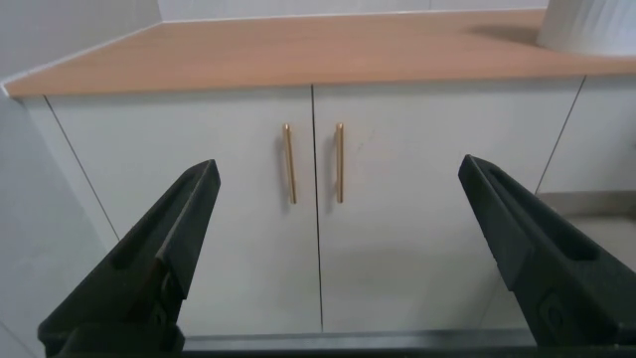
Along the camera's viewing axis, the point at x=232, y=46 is 629 millimetres out.
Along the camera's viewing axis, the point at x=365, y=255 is 698 millimetres out.
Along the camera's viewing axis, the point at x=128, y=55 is 589 millimetres out.
